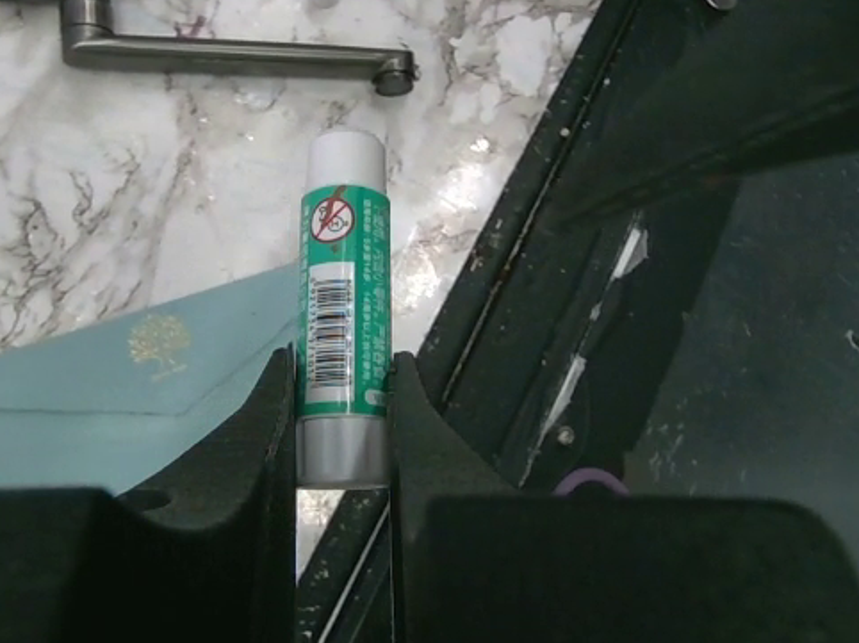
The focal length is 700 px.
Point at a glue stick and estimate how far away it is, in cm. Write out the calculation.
Location: (346, 259)
Edges: (300, 309), (389, 310)
Size in the image = √((389 − 300)² + (310 − 309)²) = 89 px
Actual size ≈ 1.8 cm
Distance = focal length × actual size ÷ size in the image = 700 × 1.8 ÷ 89 = 14.2 cm
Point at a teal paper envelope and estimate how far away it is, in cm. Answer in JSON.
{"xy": [100, 405], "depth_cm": 36.5}
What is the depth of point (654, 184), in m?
0.145
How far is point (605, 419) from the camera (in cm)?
43.6
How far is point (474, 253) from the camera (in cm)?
43.3
